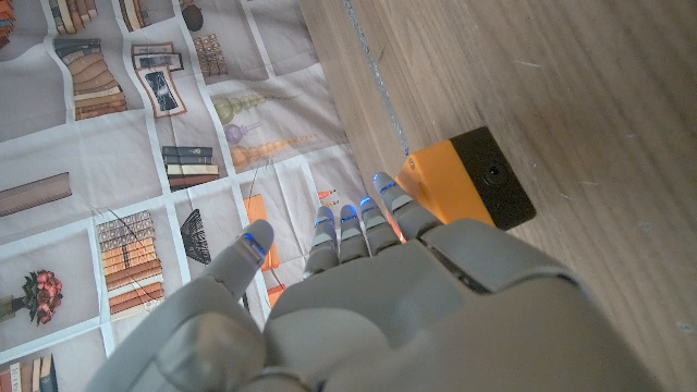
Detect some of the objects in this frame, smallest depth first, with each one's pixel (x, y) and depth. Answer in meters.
orange and black box: [466, 175]; 0.168 m
bookshelf print fabric: [139, 138]; 0.549 m

